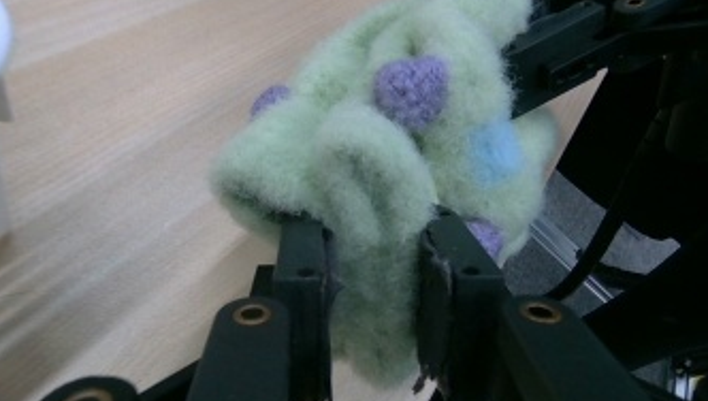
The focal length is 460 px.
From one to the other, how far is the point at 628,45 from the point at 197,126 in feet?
0.492

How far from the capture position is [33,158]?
5.81 inches

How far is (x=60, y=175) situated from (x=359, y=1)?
0.195 meters

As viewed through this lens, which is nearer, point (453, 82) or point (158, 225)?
point (453, 82)

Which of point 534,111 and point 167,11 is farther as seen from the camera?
point 167,11

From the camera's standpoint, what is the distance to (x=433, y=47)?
115 mm

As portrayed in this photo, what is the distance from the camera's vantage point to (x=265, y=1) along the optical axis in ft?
0.783

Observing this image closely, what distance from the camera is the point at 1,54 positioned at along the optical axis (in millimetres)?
72

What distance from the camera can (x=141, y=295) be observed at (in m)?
0.143

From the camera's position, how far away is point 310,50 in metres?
0.237

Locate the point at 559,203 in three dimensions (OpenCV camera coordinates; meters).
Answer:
(0.647, 0.011, 1.492)

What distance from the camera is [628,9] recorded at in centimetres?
13.2

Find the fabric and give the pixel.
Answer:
(391, 165)

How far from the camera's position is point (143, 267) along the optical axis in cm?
14.8

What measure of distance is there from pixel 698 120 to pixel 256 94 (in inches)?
7.58

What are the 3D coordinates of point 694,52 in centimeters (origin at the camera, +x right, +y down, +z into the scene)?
(9.9, -4.3, 14.0)

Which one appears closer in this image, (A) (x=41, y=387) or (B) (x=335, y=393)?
(A) (x=41, y=387)

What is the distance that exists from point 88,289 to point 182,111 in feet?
0.259
